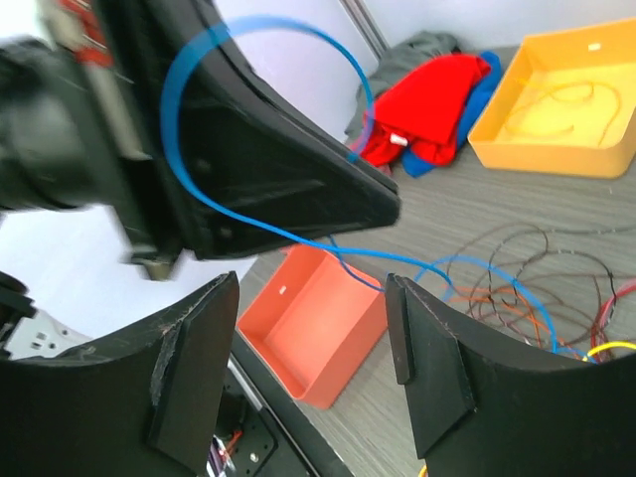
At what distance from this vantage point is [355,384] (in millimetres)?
509

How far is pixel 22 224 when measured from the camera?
0.628 m

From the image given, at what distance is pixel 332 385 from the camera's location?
49.9 centimetres

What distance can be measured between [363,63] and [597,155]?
597 millimetres

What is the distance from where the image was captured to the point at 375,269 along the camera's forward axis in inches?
23.42

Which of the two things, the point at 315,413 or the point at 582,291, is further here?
the point at 315,413

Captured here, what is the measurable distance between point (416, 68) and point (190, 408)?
2.455 ft

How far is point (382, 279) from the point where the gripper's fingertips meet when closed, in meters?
0.439

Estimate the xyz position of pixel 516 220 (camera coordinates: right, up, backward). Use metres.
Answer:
(0.251, 0.023, -0.495)

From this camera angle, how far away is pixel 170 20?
11.0 cm

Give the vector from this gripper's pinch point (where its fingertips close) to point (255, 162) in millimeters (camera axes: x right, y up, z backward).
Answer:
(-21, 46, 7)

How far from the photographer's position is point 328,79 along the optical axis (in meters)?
0.855

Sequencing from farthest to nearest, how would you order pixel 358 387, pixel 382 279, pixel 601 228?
pixel 382 279, pixel 358 387, pixel 601 228

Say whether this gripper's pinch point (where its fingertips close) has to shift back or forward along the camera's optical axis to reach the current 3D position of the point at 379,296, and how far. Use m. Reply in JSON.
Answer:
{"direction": "forward", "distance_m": 0.344}

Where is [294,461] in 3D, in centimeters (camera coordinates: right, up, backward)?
(-3.2, -28.9, -49.9)

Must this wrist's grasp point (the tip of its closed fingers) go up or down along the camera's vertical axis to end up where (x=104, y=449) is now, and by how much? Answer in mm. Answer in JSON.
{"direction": "down", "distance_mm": 17}

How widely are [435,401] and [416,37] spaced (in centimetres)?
81.7

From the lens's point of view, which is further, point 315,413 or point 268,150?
point 315,413

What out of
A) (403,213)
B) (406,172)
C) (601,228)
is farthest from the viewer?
(406,172)

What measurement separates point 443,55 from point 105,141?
2.361 feet

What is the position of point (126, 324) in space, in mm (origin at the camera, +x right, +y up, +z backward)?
(-385, -172, -771)

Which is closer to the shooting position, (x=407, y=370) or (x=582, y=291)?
(x=407, y=370)

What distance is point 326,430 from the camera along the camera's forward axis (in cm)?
49.8

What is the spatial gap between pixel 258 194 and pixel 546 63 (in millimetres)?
618

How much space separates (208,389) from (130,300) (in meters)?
0.739

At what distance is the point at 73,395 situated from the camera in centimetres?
5.1

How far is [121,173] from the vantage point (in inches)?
4.92
